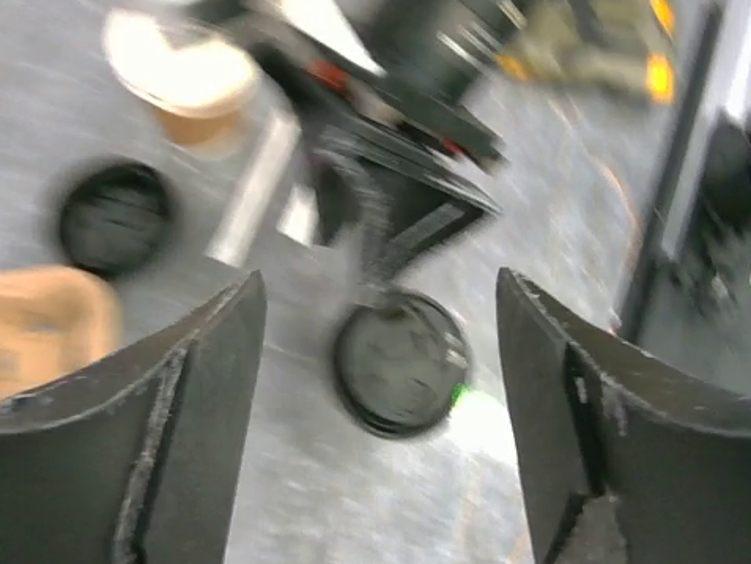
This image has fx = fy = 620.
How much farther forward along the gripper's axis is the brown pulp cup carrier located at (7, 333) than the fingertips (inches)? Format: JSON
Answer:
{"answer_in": 4.7}
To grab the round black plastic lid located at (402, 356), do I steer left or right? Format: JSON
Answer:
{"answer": "right"}
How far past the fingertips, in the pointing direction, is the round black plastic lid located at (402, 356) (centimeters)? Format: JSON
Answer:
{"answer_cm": 8.5}
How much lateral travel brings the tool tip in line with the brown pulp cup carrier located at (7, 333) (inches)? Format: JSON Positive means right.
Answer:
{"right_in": -10.0}
